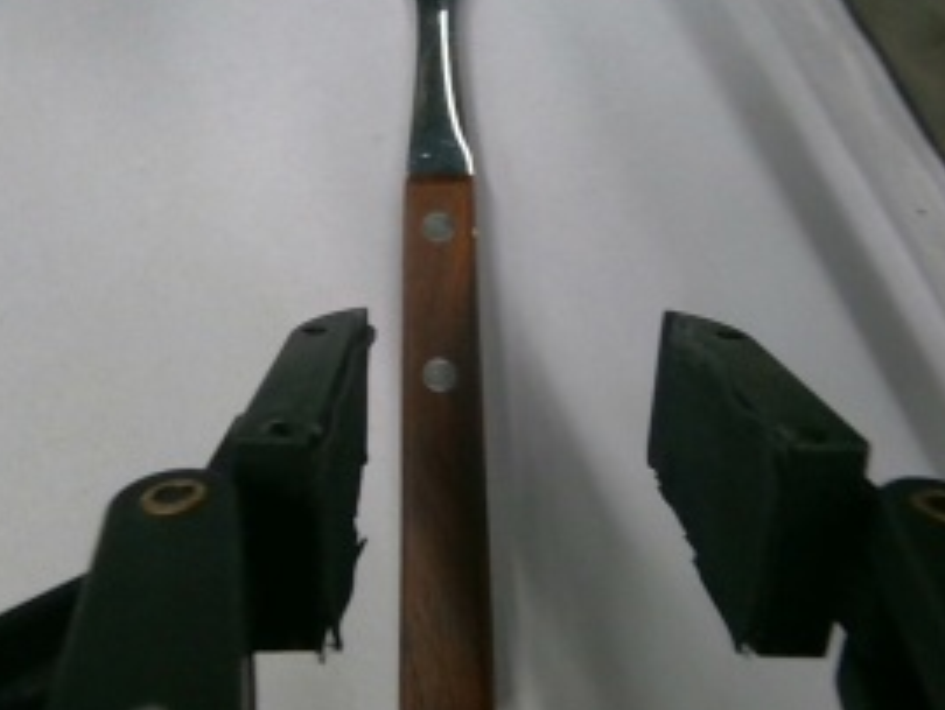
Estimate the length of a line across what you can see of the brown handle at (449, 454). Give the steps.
True size ~ 1.3 cm
Opposite edges: (404, 454), (481, 454)
Size in pixels = 481 - 404 = 77 px
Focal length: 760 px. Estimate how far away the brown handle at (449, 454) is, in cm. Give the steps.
Depth = focal length * true size / size in pixels = 760 * 1.3 / 77 = 12.8 cm
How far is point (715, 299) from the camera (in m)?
0.140
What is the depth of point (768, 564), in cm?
6.9
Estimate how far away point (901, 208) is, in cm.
13.9
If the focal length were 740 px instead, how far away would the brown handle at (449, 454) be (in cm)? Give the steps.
Depth = focal length * true size / size in pixels = 740 * 1.3 / 77 = 12.5 cm
